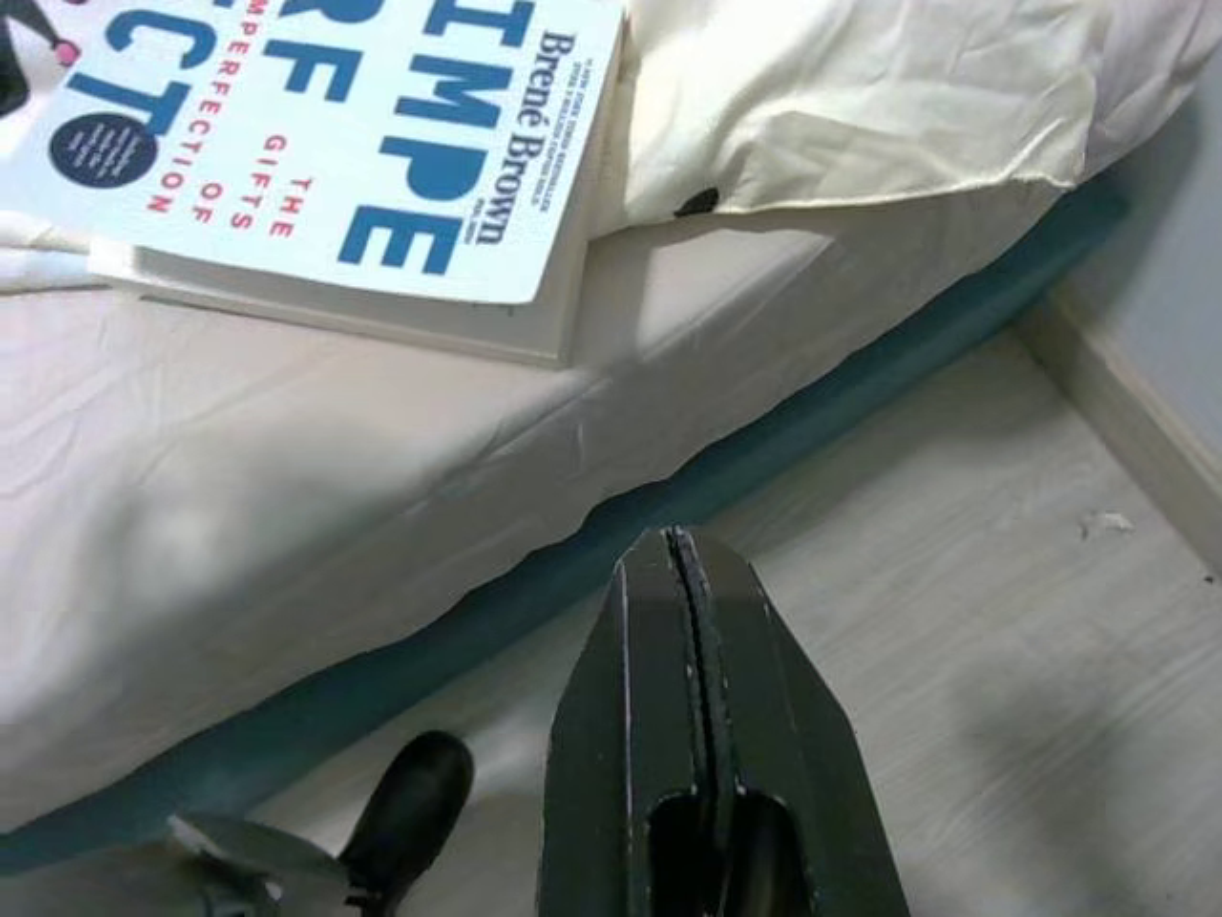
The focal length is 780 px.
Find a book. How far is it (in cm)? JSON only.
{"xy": [367, 167], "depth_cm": 30.0}
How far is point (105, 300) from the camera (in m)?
0.354
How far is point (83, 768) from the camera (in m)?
0.377
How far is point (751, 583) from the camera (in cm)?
8.8
